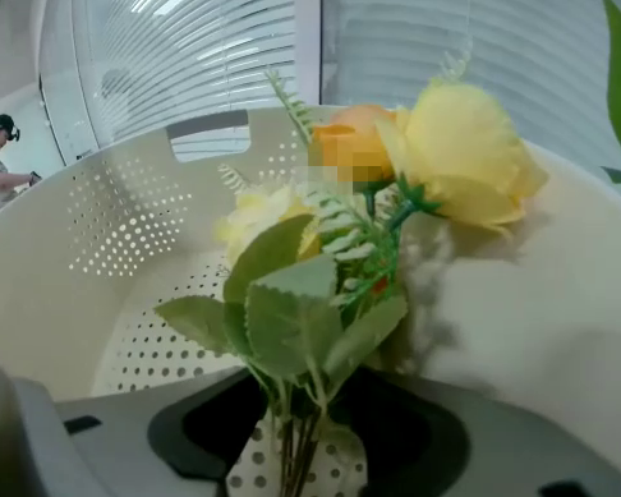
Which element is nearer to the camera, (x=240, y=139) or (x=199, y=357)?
(x=199, y=357)

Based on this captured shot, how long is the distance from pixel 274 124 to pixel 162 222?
0.150 metres

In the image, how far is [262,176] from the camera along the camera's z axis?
17.1cm

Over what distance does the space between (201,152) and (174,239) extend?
271 millimetres

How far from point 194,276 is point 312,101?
246mm

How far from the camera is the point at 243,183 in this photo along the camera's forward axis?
165mm

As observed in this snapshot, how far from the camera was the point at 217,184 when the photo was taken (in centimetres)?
17.1

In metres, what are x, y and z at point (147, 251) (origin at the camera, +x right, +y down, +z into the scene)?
(-0.188, -0.003, 0.186)

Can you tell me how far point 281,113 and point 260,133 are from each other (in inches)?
0.95

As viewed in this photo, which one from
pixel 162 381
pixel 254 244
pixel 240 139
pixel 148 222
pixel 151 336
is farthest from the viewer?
pixel 240 139

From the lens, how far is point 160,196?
6.48 inches

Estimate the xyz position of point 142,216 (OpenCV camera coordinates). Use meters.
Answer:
(-0.178, -0.040, 0.169)

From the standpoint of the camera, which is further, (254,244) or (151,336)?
(151,336)

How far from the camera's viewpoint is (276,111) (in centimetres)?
14.3

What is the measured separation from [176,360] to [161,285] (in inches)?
3.63

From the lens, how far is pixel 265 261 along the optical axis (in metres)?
0.064

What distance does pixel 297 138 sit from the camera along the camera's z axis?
0.506ft

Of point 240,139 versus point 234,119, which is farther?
point 240,139

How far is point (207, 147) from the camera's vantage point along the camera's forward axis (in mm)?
351

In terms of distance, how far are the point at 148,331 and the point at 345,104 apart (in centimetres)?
32.6

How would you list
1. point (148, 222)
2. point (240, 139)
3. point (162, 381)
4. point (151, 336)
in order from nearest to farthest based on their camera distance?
point (162, 381)
point (151, 336)
point (148, 222)
point (240, 139)

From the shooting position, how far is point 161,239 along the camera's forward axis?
19.0 centimetres

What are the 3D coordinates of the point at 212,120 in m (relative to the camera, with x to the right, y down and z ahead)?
(-0.079, -0.107, 0.139)
